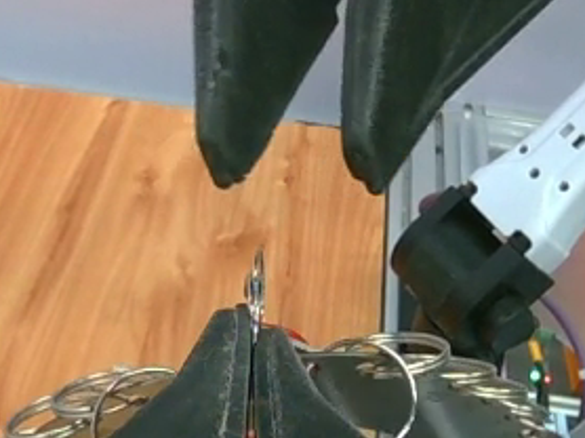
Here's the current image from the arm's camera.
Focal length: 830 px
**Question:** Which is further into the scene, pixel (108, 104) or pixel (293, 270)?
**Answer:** Pixel (108, 104)

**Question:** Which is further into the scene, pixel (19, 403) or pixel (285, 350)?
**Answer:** Pixel (19, 403)

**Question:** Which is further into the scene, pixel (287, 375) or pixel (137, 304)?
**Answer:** Pixel (137, 304)

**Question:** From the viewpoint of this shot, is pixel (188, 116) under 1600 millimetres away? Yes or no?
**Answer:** Yes

